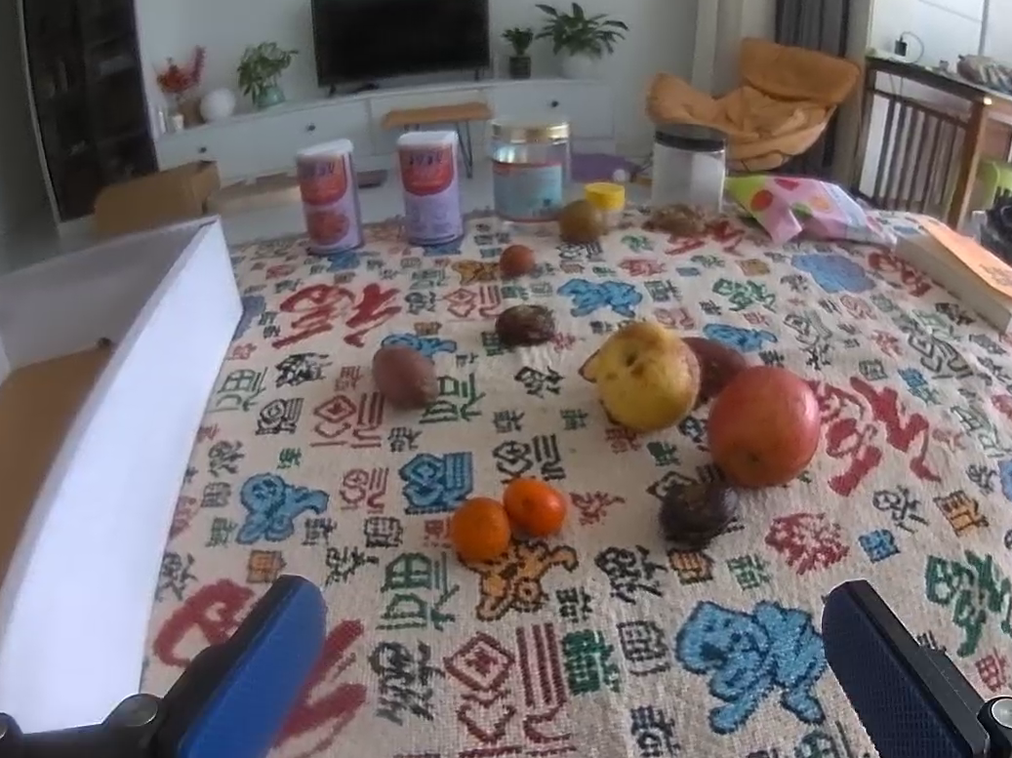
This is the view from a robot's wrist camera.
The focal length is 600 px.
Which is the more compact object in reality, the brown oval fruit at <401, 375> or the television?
brown oval fruit

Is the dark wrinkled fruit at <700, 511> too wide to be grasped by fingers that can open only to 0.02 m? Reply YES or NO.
YES

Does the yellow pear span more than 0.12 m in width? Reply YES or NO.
NO

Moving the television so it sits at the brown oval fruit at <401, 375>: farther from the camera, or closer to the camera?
closer

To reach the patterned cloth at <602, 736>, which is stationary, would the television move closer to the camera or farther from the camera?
closer

